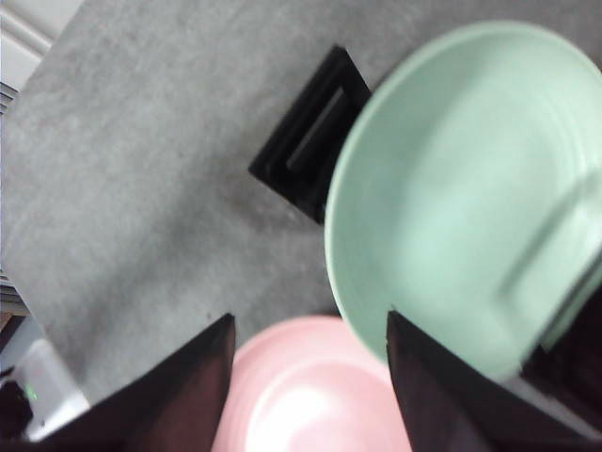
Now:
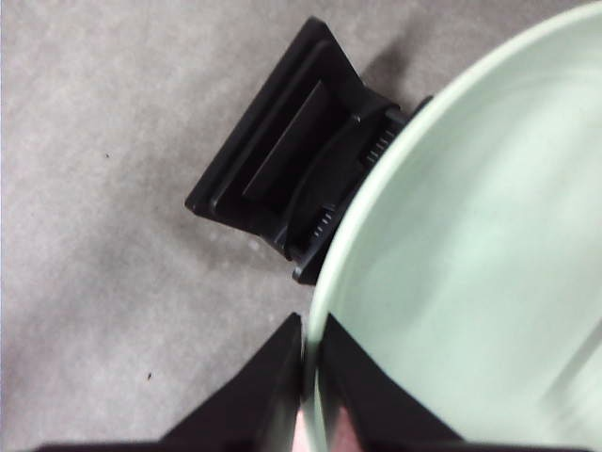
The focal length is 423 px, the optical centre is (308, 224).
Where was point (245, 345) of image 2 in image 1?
[283, 288]
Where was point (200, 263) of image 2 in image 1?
[250, 230]
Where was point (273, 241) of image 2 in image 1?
[306, 205]
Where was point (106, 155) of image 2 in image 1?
[180, 155]
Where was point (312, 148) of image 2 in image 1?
[336, 136]
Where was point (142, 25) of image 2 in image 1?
[210, 60]
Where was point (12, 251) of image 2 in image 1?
[102, 229]
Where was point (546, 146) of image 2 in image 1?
[477, 113]
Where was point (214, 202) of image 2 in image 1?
[268, 168]
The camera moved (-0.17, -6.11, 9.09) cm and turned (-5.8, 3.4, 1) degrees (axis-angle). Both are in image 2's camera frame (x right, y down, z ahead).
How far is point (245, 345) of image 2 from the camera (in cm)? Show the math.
In image 1: (283, 288)
Lens distortion: small
Without the rotation = (283, 288) rotated by (5.8, -3.4, -1) degrees = (259, 246)
Shift in y = 246 - 345 = -99 px
Pixels from centre = 246 - 224 = 22 px
Depth = (focal length * move down - pixels from centre * move ahead) / shift = (423 * (-6.11) - 22 * 9.09) / (-99) = (-2584.53 - 199.98) / (-99) = -2784.51 / (-99) = 28.1 cm
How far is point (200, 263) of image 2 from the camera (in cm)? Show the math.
In image 1: (250, 230)
Lens distortion: small
Without the rotation = (250, 230) rotated by (5.8, -3.4, -1) degrees = (224, 188)
Shift in y = 188 - 263 = -75 px
Pixels from centre = 188 - 224 = -36 px
Depth = (focal length * move down - pixels from centre * move ahead) / shift = (423 * (-6.11) - (-36) * 9.09) / (-75) = (-2584.53 - (-327.24)) / (-75) = -2257.29 / (-75) = 30.1 cm
